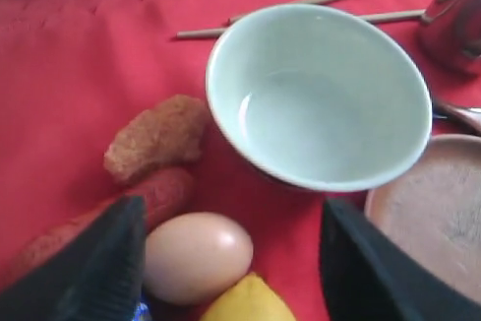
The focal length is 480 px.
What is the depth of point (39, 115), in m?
0.299
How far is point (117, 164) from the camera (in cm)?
26.3
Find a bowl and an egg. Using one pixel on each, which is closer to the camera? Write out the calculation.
Bowl: pixel (319, 95), depth ~ 32.3 cm
Egg: pixel (197, 254), depth ~ 22.7 cm
Depths: 22.7 < 32.3
Closer to the camera: egg
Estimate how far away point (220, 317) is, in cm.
21.5
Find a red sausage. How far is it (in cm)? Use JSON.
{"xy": [168, 190], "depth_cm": 25.4}
